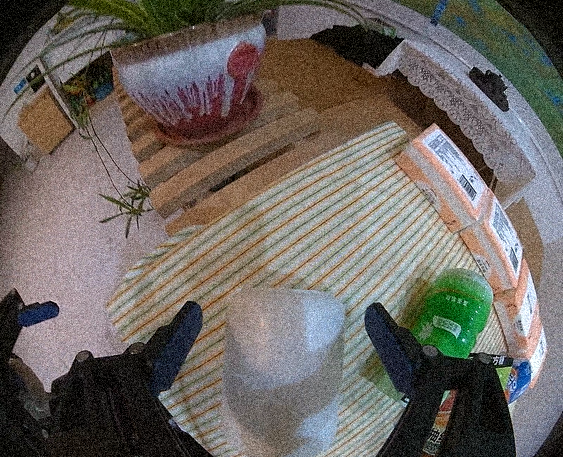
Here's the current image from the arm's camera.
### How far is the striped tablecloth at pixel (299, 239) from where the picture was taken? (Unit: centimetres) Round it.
Roughly 18 centimetres

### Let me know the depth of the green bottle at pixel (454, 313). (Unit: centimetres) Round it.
Roughly 12 centimetres

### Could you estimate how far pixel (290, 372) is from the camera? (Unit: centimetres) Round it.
Roughly 9 centimetres

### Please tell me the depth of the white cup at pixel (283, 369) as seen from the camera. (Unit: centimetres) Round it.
Roughly 9 centimetres

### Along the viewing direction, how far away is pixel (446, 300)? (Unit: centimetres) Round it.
Roughly 13 centimetres

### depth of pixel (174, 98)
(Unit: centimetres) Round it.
Roughly 14 centimetres

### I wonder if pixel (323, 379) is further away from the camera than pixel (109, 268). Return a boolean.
False

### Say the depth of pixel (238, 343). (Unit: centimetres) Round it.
Roughly 10 centimetres

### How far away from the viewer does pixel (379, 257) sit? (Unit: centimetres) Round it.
Roughly 18 centimetres

